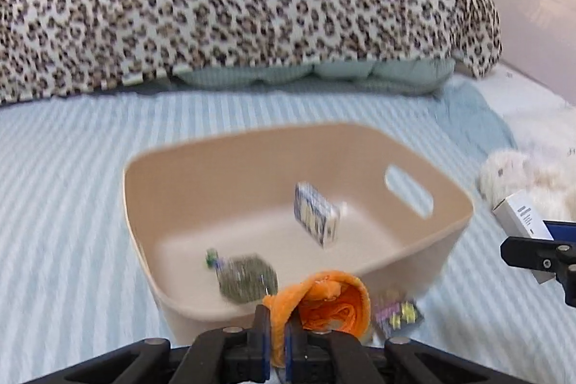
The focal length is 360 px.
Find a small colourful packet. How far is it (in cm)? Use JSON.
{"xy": [398, 313], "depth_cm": 30.4}
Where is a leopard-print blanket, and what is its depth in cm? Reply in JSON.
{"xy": [180, 8], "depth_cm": 54.1}
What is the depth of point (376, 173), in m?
0.416
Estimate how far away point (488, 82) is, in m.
0.778
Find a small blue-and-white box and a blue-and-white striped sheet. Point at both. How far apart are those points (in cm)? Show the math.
Small blue-and-white box: pixel (316, 213), depth ≈ 38.8 cm
Blue-and-white striped sheet: pixel (11, 202), depth ≈ 37.2 cm
Difference in the image plane ≈ 38.7 cm
Depth difference = 38.8 - 37.2 = 1.6 cm
Total distance = √(difference in the image plane² + depth difference²) = √(38.7² + 1.6²) = 38.7 cm
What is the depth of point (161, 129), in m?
0.543
